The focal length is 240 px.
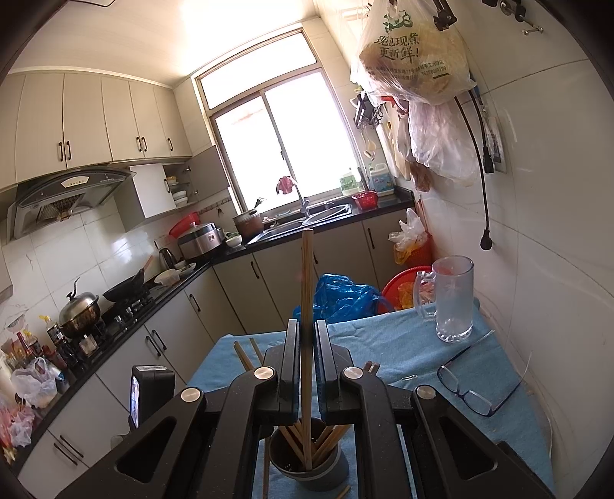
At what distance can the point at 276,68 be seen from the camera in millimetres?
1556

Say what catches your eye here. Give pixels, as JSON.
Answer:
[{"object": "black holder", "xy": [327, 476]}]

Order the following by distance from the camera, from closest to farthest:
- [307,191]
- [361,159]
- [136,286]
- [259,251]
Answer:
[136,286], [259,251], [361,159], [307,191]

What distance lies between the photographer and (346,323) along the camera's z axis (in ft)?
1.818

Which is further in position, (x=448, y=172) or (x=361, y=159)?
(x=361, y=159)

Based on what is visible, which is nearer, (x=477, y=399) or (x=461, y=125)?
(x=477, y=399)

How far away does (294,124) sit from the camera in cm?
175.0

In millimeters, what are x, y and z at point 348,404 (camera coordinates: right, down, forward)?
(15, 46, 67)

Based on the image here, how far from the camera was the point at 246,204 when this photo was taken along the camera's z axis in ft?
6.857

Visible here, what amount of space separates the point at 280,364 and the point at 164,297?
1324mm

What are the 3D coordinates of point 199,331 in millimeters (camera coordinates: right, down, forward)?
(-652, 417, 1348)

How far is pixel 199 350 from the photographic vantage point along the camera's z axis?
130.0cm

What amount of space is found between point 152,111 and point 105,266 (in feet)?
4.302

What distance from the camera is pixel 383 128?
1.187 meters

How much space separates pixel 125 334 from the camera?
2.777 ft

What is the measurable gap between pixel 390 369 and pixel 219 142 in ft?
7.291

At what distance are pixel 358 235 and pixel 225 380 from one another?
111.7cm

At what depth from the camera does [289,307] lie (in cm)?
165.0
